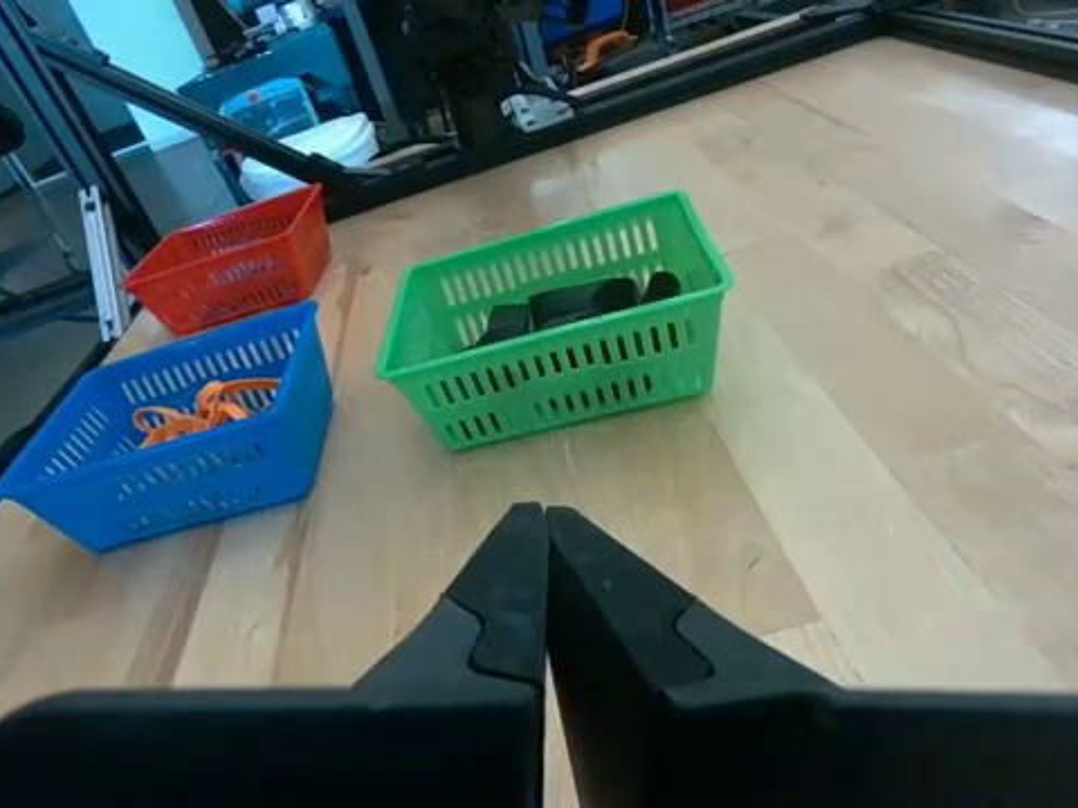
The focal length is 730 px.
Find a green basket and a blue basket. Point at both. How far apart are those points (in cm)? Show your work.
Green basket: at (627, 360), depth ≈ 30.9 cm
Blue basket: at (113, 492), depth ≈ 33.9 cm
Gap across the image ≈ 24.2 cm
Depth gap = 33.9 - 30.9 = 3.0 cm
Total distance = √(gap across the image² + depth gap²) = √(24.2² + 3.0²) = 24.4 cm
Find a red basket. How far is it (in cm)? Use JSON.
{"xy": [239, 265], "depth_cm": 54.3}
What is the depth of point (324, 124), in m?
2.448
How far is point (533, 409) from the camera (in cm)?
32.1
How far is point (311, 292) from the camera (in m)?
0.573
